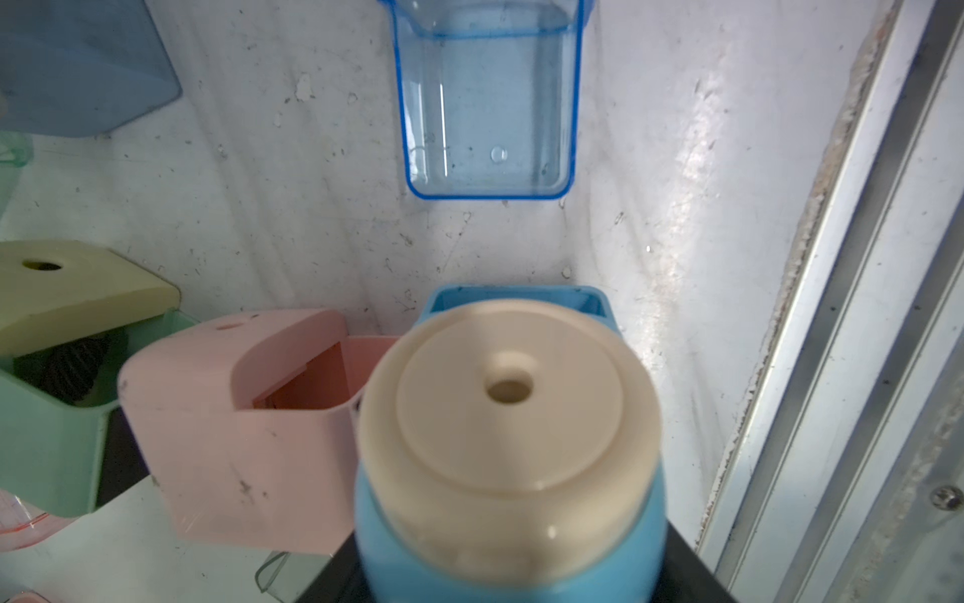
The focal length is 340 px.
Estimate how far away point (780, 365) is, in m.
0.130
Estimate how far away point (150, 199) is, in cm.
13.6
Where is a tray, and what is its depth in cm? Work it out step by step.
Pixel: (487, 103)
Endpoints: (398, 100), (578, 100)
Apparent size = 578 - 398 = 180 px
Actual size ~ 6.2 cm
Distance from the camera = focal length * actual size / apparent size = 340 * 6.2 / 180 = 11.7 cm
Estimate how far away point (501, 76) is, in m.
0.113
